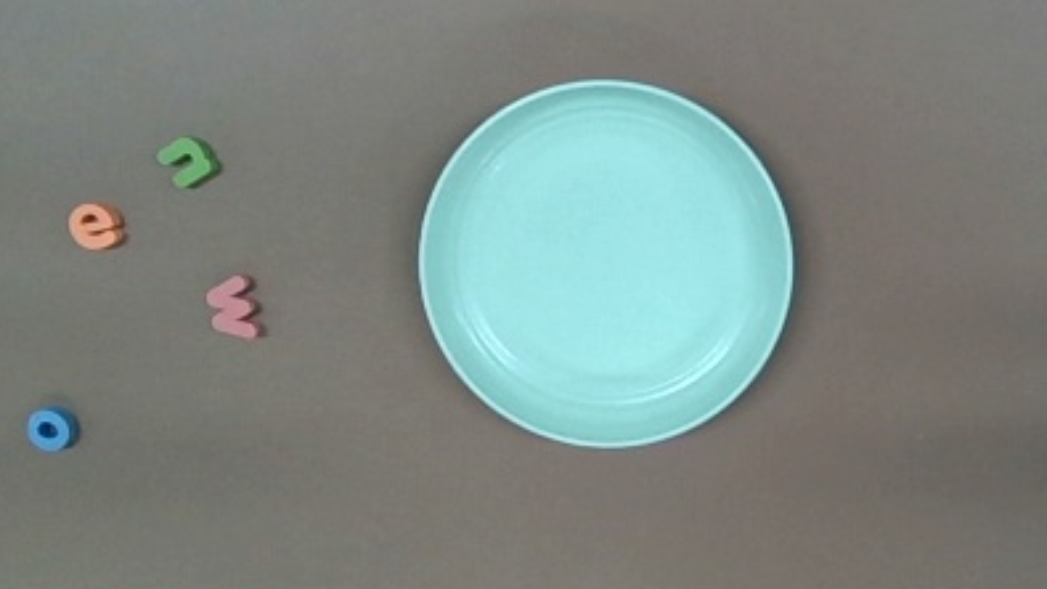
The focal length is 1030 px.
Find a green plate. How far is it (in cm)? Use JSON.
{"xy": [605, 263], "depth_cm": 56.3}
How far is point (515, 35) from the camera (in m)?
0.543
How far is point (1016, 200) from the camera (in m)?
0.554
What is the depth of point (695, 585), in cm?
60.8
